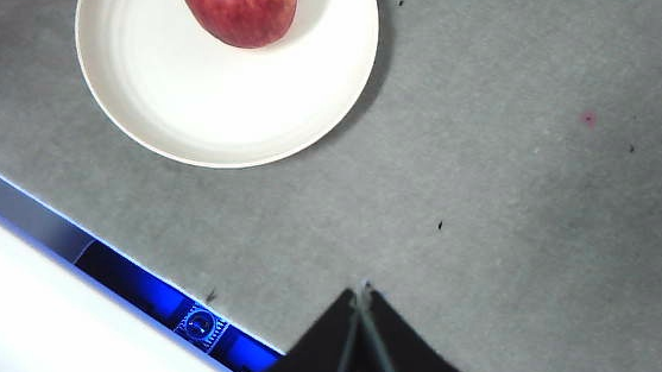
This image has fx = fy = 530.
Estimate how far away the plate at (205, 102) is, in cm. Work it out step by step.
True size ≈ 19.9 cm
Edge pixels: (76, 40), (377, 40)
Size in pixels = 377 − 76 = 301 px
Distance from the camera = focal length × true size ÷ size in pixels = 530 × 19.9 ÷ 301 = 35.0 cm
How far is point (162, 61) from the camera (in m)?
0.375
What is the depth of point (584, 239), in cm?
37.3
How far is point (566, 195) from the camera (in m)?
0.377
